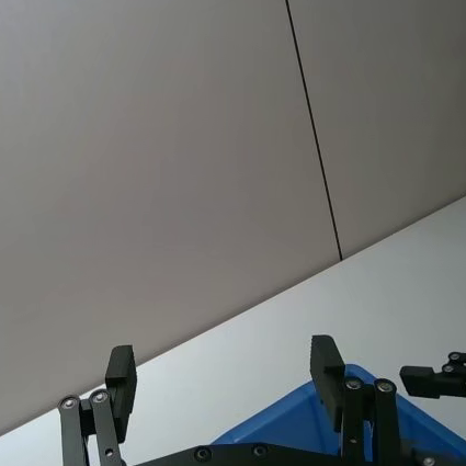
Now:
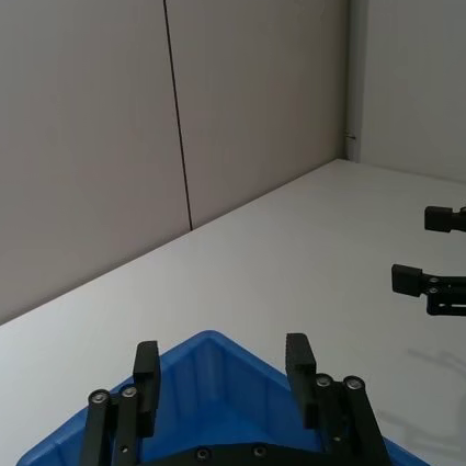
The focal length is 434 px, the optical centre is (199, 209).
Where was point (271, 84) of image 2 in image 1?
[420, 102]
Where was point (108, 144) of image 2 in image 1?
[252, 183]
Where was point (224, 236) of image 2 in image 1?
[376, 264]
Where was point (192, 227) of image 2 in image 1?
[342, 257]
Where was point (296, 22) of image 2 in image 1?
[444, 32]
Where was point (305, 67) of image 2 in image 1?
[461, 76]
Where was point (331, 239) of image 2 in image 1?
out of view
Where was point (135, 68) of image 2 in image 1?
[272, 111]
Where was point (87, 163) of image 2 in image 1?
[234, 203]
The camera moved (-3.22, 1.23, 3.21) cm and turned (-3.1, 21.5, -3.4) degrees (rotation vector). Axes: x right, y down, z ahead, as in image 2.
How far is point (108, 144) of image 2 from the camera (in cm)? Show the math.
Same point in image 1: (252, 183)
Lens distortion: small
With the camera's turn undone = (252, 183) rotated by (3.1, -21.5, 3.4) degrees = (89, 156)
Shift in x = 89 − 108 = -19 px
Pixels from centre = 89 − 199 = -110 px
Depth = (focal length × move right − pixels from centre × move ahead) ÷ shift = (434 × (-3.22) − (-110) × 3.21) ÷ (-19) = (-1397.48 − (-353.1)) ÷ (-19) = -1044.38 ÷ (-19) = 55.0 cm
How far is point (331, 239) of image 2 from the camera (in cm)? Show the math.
Same point in image 1: out of view, so can't triangulate
Depth by eye ≈ 62.6 cm
